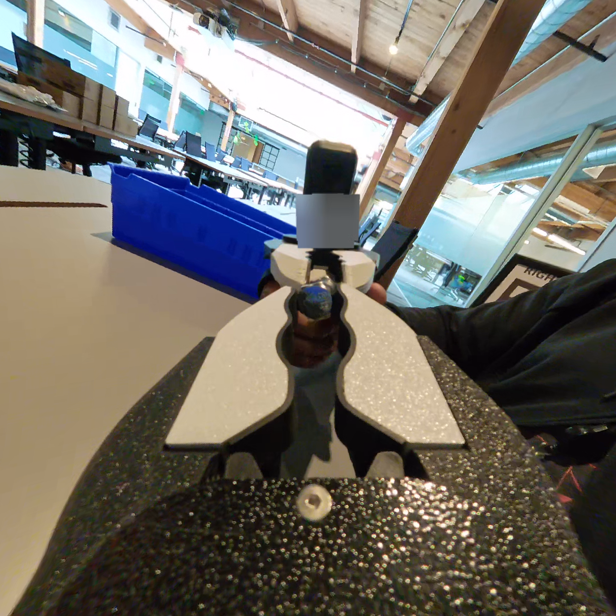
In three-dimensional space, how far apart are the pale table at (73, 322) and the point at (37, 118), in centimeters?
219 cm

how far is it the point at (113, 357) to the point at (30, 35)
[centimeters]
791 cm

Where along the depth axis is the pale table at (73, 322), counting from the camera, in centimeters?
25 cm

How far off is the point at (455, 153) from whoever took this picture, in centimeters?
156 cm

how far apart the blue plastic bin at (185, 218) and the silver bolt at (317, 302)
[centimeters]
35 cm

